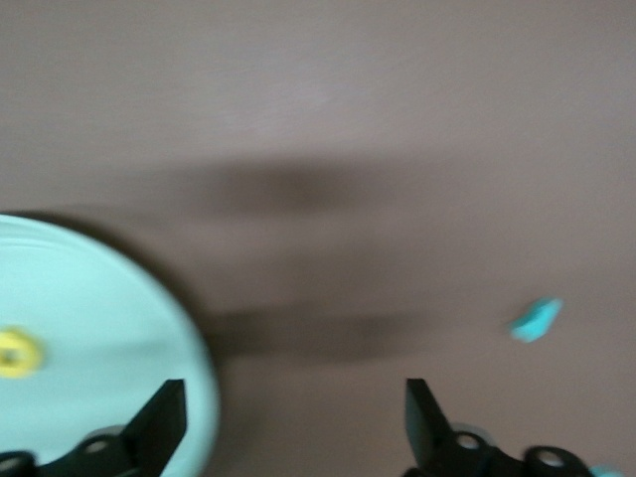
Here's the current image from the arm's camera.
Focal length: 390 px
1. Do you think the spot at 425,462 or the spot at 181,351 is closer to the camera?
the spot at 425,462
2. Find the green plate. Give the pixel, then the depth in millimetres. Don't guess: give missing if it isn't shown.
89,369, 212 mm
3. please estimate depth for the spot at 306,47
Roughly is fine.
approximately 190 mm
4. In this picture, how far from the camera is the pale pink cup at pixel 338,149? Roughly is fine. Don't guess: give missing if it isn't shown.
missing
